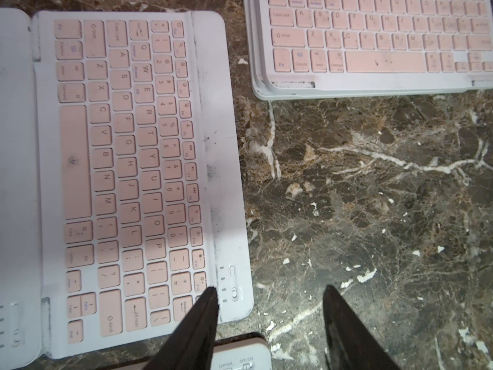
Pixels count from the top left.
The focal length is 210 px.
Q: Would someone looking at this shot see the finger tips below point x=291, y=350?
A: No.
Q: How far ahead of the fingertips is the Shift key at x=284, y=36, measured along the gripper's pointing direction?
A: It's 0.160 meters.
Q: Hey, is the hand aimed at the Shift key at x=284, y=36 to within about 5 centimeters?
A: No.
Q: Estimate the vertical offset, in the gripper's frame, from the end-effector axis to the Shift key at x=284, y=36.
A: Shift 0.112 meters up.
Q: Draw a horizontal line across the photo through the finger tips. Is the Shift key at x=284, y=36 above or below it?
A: In the photo, the Shift key at x=284, y=36 is above the finger tips.
